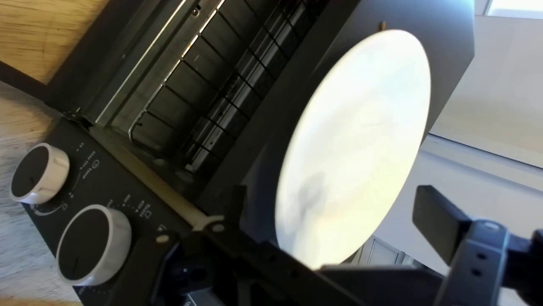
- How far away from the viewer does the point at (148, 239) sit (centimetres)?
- ~10.7 centimetres
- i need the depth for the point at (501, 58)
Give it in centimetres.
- ~97.2 centimetres
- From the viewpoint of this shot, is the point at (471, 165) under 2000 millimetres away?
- yes
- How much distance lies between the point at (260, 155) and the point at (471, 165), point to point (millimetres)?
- ~1088 millimetres
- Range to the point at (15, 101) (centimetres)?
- ~24.7 centimetres
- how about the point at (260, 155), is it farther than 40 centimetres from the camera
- no
